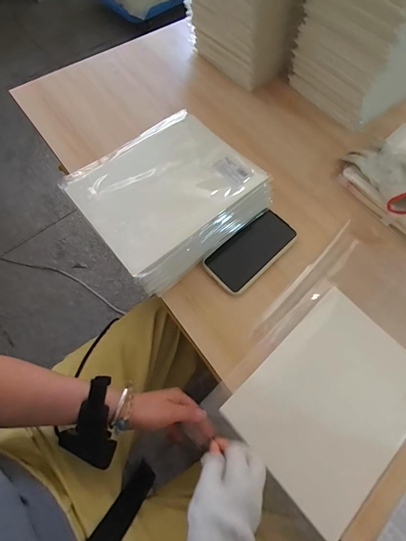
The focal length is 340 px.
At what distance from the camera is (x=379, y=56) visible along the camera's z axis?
570mm

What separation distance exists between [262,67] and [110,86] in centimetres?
42.1

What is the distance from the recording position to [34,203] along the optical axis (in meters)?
1.559

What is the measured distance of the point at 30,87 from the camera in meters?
0.747

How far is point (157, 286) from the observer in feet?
1.709

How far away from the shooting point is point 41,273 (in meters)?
1.404

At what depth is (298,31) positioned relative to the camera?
643 millimetres

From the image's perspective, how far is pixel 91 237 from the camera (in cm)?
141.3

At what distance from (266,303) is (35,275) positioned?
47.15 inches

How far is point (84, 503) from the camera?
460 millimetres

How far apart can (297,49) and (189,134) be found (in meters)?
0.349

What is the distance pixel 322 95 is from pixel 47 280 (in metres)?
1.201

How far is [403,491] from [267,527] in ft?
0.595

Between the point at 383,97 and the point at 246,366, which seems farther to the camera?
the point at 383,97

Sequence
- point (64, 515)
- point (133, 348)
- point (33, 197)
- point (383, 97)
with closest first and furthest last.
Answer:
point (64, 515) → point (133, 348) → point (383, 97) → point (33, 197)

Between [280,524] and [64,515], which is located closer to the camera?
[64,515]

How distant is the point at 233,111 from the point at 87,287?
35.47 inches

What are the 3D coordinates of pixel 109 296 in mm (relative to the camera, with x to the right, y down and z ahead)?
(-375, 93, 1360)

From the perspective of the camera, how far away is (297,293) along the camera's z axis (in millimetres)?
567

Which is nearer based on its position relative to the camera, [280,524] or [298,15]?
[280,524]

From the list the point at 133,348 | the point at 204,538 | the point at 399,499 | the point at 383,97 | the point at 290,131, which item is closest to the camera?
the point at 204,538

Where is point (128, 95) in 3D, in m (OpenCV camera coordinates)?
(-0.220, -0.515, 0.913)

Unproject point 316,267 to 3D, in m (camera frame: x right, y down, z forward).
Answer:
(0.192, -0.010, 0.587)
